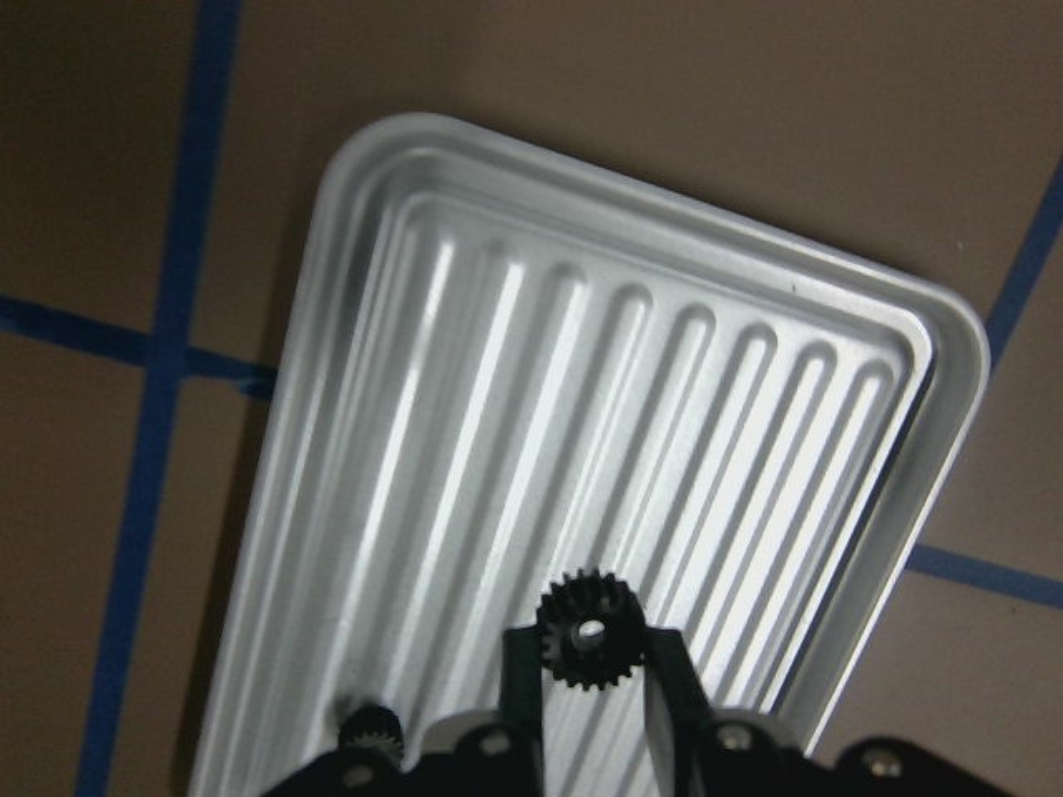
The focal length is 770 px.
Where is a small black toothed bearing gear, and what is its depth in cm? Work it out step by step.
Position in the image: (588, 618)
Edge pixels: (583, 571), (600, 688)
Apparent size = √((600 − 583)² + (688 − 571)²) = 118 px
Actual size ≈ 2.5 cm
Distance from the camera = focal length × actual size ÷ apparent size = 770 × 2.5 ÷ 118 = 16.3 cm
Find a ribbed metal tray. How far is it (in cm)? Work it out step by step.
Position in the image: (558, 366)
Edge pixels: (264, 443), (890, 584)
Apparent size = √((890 − 264)² + (584 − 443)²) = 642 px
Actual size ≈ 20.6 cm
Distance from the camera = focal length × actual size ÷ apparent size = 770 × 20.6 ÷ 642 = 24.7 cm
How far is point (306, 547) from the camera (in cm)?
24.0
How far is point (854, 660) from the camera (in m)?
0.267
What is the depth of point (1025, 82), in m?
0.222
